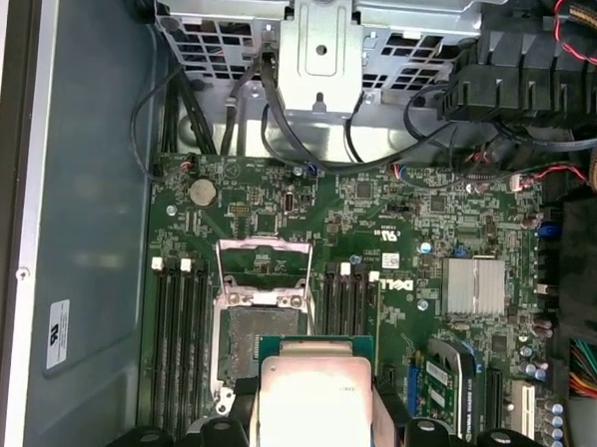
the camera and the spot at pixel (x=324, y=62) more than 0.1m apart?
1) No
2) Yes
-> 2
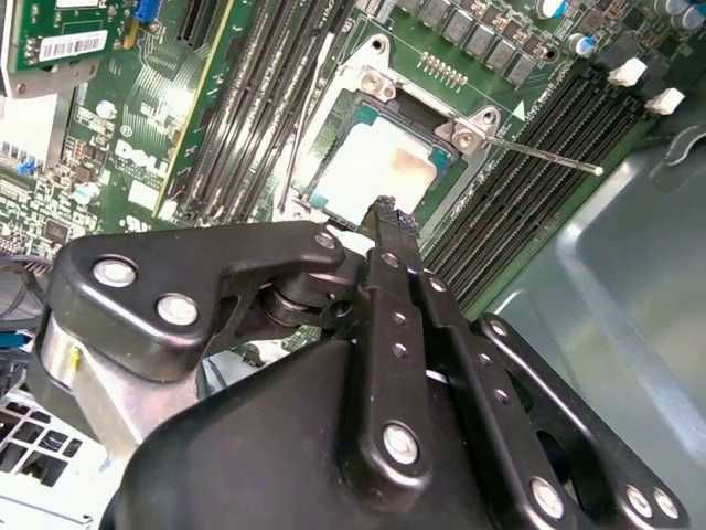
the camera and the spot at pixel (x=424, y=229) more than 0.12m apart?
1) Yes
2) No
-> 1
